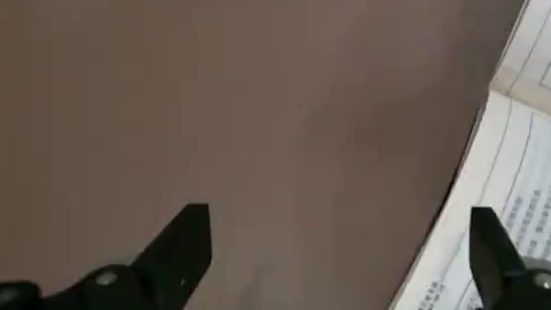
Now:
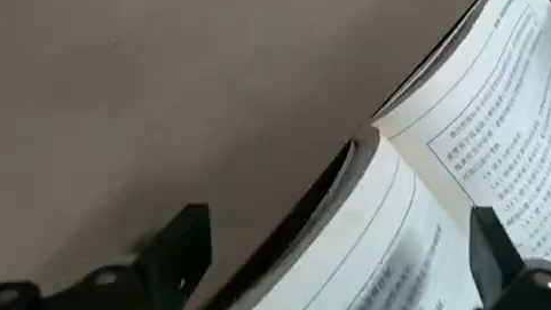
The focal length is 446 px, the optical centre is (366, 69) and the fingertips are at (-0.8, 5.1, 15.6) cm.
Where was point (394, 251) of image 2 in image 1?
[520, 183]
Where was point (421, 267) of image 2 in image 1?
[549, 189]
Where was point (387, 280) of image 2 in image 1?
[520, 205]
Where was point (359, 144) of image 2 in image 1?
[480, 108]
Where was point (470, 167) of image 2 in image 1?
out of view
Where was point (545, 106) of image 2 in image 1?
out of view
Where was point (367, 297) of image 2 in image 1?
[506, 222]
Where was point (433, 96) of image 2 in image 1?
[525, 47]
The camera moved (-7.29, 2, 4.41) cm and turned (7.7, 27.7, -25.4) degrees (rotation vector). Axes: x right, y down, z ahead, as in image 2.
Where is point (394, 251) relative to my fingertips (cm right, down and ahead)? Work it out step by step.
Match in image 1: (520, 183)
Lens distortion: small
With the camera's turn undone = (520, 183) rotated by (-7.7, -27.7, 25.4) degrees = (227, 255)
Parallax in x = 227 − 394 = -167 px
Pixels from centre = 227 − 366 = -139 px
Depth = (focal length × move right − pixels from centre × move ahead) / parallax = (446 × (-7.29) − (-139) × 4.41) / (-167) = (-3251.34 − (-612.99)) / (-167) = -2638.35 / (-167) = 15.8 cm
Right of the camera = (x − centre x) × depth / focal length = (394 − 366) × 15.8 / 446 = 1.0 cm
Down from the camera = (y − centre y) × depth / focal length = (251 − 69) × 15.8 / 446 = 6.4 cm
From the fingertips = (right, down, depth) − fingertips = (1.0, 6.4, 15.8) − (-0.8, 5.1, 15.6) = (1.8, 1.3, 0.2) cm
Between the fingers? maybe
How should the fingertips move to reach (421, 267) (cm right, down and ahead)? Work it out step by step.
Match in image 1: (549, 189)
Lens distortion: small
With the camera's turn undone = (549, 189) rotated by (-7.7, -27.7, 25.4) degrees = (252, 269)
Parallax in x = 252 − 421 = -169 px
Pixels from centre = 252 − 366 = -114 px
Depth = (focal length × move right − pixels from centre × move ahead) / parallax = (446 × (-7.29) − (-114) × 4.41) / (-169) = (-3251.34 − (-502.74)) / (-169) = -2748.6 / (-169) = 16.3 cm
Right of the camera = (x − centre x) × depth / focal length = (421 − 366) × 16.3 / 446 = 2.0 cm
Down from the camera = (y − centre y) × depth / focal length = (267 − 69) × 16.3 / 446 = 7.2 cm
From the fingertips = (right, down, depth) − fingertips = (2.0, 7.2, 16.3) − (-0.8, 5.1, 15.6) = (2.8, 2.1, 0.7) cm
Between the fingers? no
